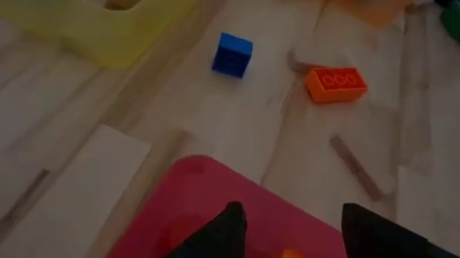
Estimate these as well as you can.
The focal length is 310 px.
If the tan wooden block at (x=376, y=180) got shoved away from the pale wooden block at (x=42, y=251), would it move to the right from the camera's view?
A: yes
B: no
A

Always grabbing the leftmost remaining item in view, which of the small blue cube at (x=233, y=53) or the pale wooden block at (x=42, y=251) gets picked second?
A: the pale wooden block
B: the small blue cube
B

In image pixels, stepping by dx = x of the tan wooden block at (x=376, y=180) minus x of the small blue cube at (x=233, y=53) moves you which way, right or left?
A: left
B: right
B

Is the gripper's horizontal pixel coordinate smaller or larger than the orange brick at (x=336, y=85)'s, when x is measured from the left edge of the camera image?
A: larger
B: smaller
B

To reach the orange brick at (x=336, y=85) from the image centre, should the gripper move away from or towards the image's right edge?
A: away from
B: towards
B

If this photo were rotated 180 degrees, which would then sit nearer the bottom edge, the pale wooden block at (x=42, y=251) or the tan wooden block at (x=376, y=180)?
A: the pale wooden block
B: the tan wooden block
B

